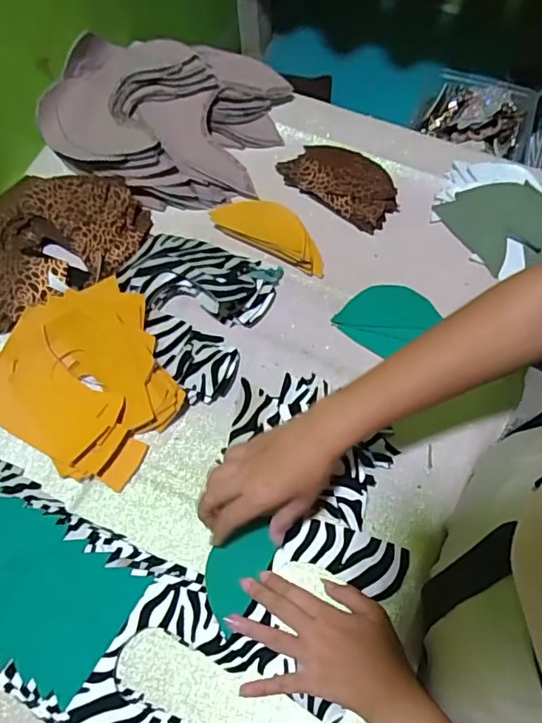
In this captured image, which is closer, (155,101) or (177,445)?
(177,445)

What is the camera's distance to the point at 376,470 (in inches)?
19.67

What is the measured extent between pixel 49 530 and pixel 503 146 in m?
0.784

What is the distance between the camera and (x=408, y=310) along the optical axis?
0.580 metres

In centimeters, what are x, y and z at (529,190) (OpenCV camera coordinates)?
(27.8, -17.6, 60.6)

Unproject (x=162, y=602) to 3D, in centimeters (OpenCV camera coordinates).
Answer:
(-9.5, 21.2, 44.3)

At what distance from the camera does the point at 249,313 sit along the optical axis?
0.571 meters

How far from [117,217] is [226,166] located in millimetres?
138

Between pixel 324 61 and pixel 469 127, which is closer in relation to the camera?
pixel 469 127

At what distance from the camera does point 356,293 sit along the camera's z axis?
600mm

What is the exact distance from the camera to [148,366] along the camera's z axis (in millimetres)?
514

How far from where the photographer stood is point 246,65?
678mm

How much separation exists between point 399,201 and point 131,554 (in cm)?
48.0

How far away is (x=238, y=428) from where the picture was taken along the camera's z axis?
0.524 m

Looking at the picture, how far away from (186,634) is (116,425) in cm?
20.2

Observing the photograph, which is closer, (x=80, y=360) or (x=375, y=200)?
(x=80, y=360)

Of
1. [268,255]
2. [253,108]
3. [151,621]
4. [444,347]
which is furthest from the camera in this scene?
[253,108]

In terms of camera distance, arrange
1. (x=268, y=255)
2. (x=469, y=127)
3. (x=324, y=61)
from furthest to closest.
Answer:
(x=324, y=61), (x=469, y=127), (x=268, y=255)

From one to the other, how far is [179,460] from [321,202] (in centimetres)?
34.0

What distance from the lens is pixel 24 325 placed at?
0.543 metres

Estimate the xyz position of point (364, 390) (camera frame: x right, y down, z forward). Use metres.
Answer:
(0.070, 0.026, 0.404)

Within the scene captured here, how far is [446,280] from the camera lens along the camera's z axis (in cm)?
60.2

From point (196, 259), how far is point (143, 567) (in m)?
0.313
